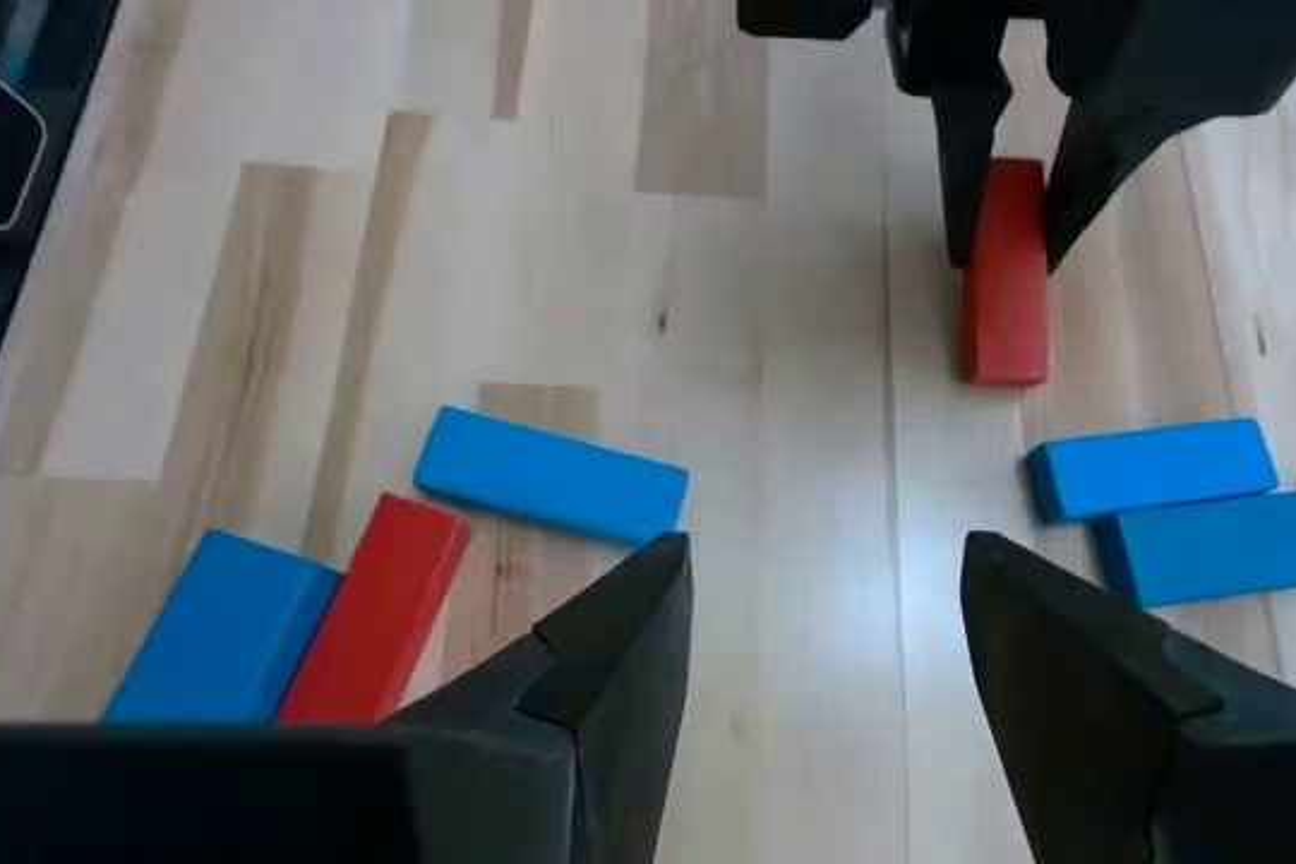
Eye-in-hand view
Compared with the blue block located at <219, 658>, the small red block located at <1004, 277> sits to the right in the photo.
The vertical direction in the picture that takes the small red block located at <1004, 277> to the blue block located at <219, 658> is down.
